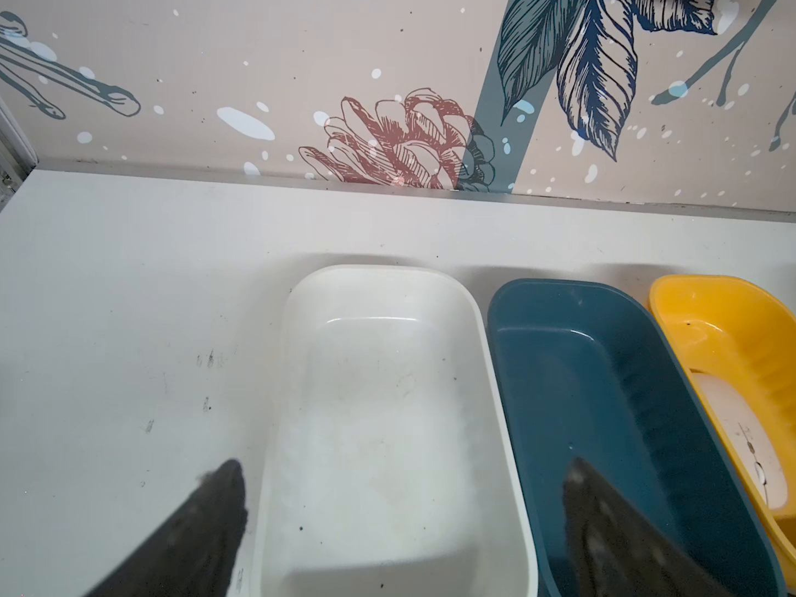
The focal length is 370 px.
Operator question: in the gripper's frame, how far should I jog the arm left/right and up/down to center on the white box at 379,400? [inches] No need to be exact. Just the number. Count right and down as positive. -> [-1, 6]
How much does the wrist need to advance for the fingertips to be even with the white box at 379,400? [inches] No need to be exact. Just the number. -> 7
